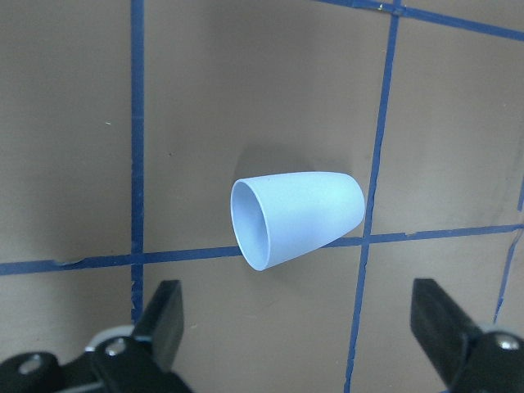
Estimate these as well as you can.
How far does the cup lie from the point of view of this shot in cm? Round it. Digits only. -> 30
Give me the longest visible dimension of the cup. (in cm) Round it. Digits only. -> 12
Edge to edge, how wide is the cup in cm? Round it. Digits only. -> 7
